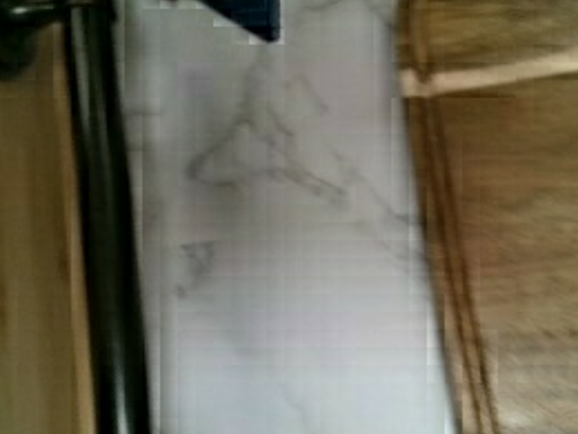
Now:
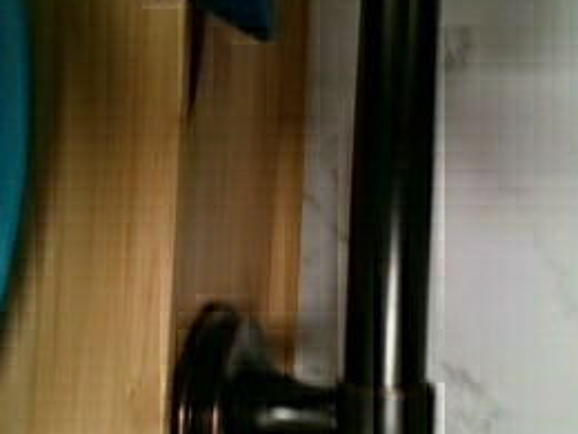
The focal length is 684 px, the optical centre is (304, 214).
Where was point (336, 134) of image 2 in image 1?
hidden
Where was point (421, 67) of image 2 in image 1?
[123, 303]
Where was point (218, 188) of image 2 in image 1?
[1, 407]
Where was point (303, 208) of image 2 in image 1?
hidden
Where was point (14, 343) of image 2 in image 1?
out of view
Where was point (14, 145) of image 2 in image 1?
out of view
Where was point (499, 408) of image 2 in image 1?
out of view
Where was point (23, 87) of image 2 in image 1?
out of view
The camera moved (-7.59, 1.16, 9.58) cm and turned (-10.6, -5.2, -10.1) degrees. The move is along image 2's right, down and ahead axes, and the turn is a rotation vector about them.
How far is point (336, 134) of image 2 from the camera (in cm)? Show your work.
Same point in image 1: hidden, so can't triangulate
Depth by eye ≈ 27.0 cm
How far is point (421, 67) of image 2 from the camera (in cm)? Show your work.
Same point in image 1: (123, 303)
Lens distortion: small
Without the rotation = (123, 303) rotated by (10.6, 5.2, 10.1) degrees = (187, 149)
Shift in x = 187 - 421 = -234 px
Pixels from centre = 187 - 304 = -117 px
Depth = (focal length * move right - pixels from centre * move ahead) / shift = (684 * (-7.59) - (-117) * 9.58) / (-234) = (-5191.56 - (-1120.86)) / (-234) = -4070.7 / (-234) = 17.4 cm
